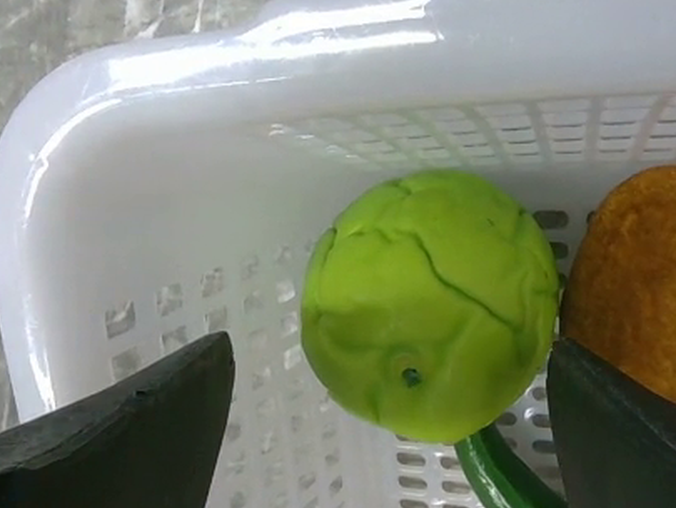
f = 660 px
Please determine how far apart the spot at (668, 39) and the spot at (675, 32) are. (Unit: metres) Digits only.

0.001

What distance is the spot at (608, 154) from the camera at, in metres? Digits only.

0.153

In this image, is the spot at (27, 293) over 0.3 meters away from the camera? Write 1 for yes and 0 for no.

0

